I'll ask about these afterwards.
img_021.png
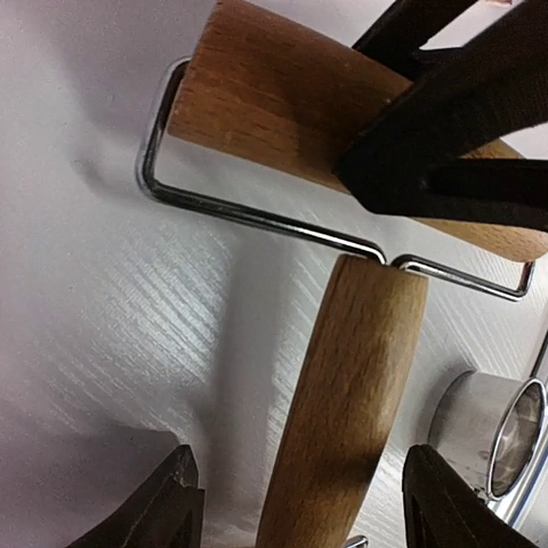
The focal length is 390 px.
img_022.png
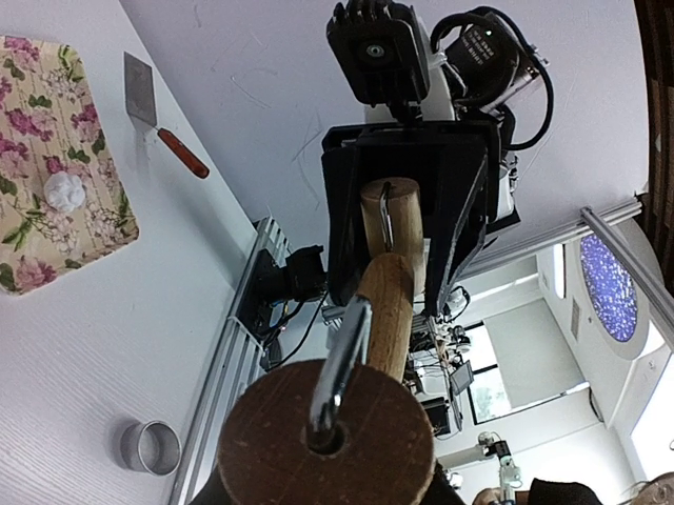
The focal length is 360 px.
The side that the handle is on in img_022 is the left.
